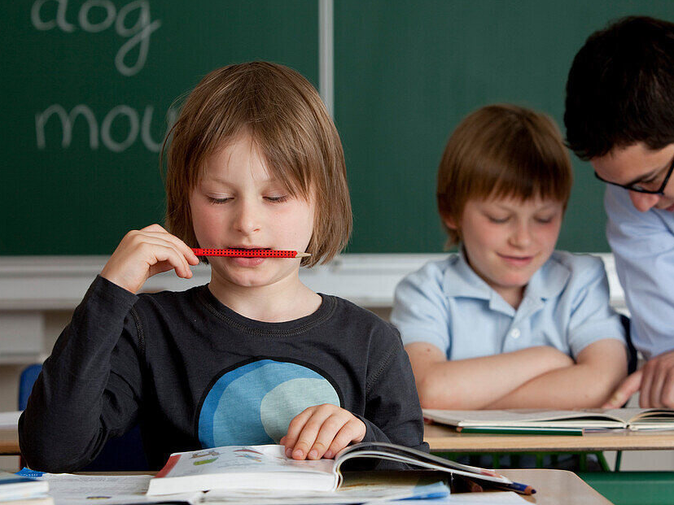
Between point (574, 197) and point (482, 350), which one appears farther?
point (574, 197)

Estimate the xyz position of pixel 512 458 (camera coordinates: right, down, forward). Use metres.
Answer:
(0.40, 0.46, 1.90)

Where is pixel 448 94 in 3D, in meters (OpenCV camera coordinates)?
(0.40, -0.56, 2.96)

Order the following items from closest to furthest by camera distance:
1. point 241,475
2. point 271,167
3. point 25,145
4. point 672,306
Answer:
point 241,475 < point 271,167 < point 672,306 < point 25,145

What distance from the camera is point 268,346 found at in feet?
3.88

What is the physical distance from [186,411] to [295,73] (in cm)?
54

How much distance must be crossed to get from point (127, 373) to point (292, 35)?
1983 millimetres

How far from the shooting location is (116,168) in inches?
112

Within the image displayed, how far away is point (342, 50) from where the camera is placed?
9.56 feet

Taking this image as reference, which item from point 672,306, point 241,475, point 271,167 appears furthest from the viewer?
point 672,306

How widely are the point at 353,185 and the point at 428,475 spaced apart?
2082 mm

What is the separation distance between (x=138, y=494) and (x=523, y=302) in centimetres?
125

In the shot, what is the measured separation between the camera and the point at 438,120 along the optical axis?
2950 millimetres

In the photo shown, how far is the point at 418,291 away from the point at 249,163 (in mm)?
884

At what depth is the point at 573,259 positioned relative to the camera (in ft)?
6.47

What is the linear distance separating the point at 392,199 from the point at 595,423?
1649 mm

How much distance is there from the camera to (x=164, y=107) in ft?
9.41

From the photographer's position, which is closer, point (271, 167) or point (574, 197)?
point (271, 167)

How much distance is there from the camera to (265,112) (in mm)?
1182

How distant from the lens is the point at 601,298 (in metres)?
1.92

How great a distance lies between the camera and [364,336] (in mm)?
1222

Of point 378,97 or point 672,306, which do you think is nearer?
point 672,306

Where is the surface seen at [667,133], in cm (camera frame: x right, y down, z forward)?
(69, -25, 175)
